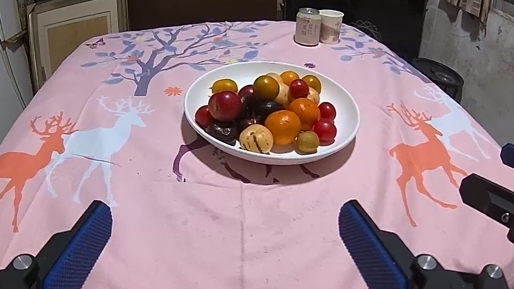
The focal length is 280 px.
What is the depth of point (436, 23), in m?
1.369
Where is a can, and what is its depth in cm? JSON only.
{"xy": [308, 18], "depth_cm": 63.6}
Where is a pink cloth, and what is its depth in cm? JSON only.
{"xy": [224, 254], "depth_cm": 24.2}
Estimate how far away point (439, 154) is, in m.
0.334
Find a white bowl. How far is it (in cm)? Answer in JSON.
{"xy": [242, 73], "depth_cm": 49.1}
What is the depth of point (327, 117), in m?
0.384
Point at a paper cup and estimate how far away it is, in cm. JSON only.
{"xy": [331, 18], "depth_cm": 64.7}
